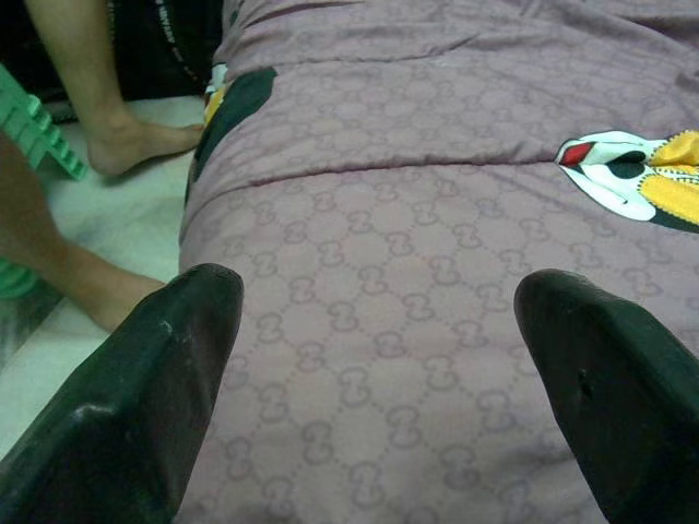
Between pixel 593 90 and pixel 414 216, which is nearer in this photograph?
pixel 414 216

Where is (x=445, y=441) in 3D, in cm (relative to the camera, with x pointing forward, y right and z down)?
(15.7, 3.2, 6.3)

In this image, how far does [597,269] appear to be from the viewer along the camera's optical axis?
0.664 feet

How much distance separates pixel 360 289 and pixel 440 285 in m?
0.036

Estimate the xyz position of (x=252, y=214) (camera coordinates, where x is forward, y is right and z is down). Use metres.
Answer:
(0.242, -0.055, -0.026)

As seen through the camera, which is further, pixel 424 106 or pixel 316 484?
pixel 424 106

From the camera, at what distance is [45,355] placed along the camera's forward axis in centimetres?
64.4

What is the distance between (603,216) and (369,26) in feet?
0.807

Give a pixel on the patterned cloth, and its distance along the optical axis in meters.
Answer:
(382, 329), 0.187 meters

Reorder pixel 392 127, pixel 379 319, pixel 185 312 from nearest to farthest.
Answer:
1. pixel 185 312
2. pixel 379 319
3. pixel 392 127

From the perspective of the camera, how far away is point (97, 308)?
643 millimetres

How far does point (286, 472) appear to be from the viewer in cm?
15.6

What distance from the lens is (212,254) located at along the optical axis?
234 millimetres

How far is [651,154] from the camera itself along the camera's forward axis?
0.254 m

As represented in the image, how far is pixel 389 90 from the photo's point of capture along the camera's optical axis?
1.021 ft

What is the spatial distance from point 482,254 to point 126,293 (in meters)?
0.595

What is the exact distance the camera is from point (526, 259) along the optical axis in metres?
0.208

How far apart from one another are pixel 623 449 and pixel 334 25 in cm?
38.5
